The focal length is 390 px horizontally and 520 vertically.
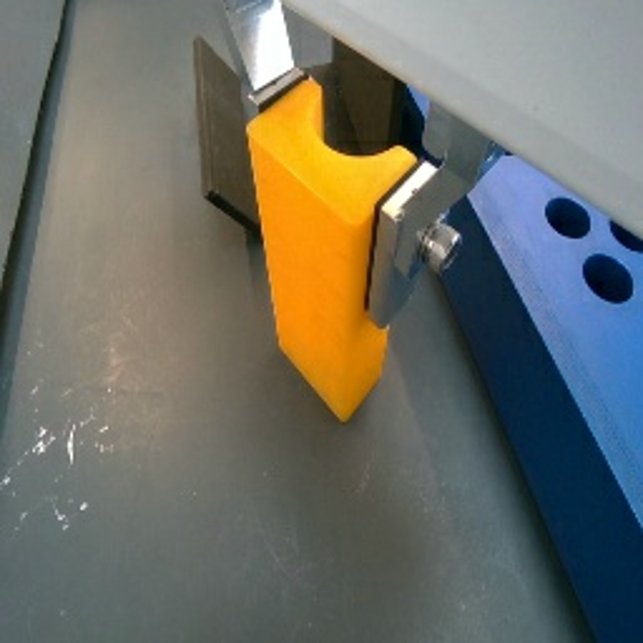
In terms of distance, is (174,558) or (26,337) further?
(26,337)

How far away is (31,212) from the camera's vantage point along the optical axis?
251mm

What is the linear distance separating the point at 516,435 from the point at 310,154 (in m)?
0.130

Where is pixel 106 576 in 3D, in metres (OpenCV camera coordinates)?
(-0.086, 0.080, 0.162)

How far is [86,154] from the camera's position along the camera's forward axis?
0.274m

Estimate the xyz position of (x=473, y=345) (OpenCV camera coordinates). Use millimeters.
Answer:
(80, 9, 195)

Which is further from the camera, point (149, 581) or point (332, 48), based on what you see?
point (332, 48)

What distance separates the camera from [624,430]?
0.129 m

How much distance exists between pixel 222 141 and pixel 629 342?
210mm

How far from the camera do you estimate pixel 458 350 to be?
0.658ft

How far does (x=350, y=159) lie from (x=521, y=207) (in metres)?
0.096

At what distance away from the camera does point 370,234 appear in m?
0.117

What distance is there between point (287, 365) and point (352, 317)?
0.220 ft

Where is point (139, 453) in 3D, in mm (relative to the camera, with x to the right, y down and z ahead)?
(-82, 46, 183)

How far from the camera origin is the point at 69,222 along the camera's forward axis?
0.246 metres

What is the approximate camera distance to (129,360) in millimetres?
204

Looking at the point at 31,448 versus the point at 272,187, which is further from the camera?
the point at 31,448

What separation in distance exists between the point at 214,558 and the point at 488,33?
16.4 cm

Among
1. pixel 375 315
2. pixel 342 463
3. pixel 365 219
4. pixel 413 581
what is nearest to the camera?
pixel 365 219

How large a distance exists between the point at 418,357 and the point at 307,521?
81 millimetres

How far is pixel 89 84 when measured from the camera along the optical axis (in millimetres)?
309

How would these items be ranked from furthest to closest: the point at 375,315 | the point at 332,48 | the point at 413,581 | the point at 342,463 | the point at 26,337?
the point at 332,48 → the point at 26,337 → the point at 342,463 → the point at 413,581 → the point at 375,315

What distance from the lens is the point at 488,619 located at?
0.496 ft
